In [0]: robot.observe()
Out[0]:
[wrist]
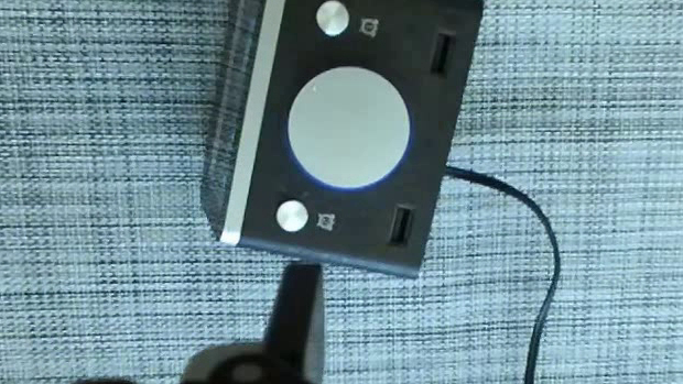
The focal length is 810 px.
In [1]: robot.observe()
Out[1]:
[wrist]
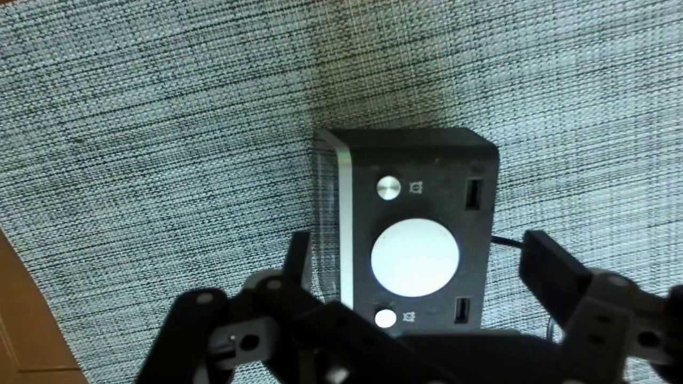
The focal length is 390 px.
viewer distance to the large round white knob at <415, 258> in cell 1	17.7 centimetres
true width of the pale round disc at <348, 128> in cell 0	4.0 centimetres
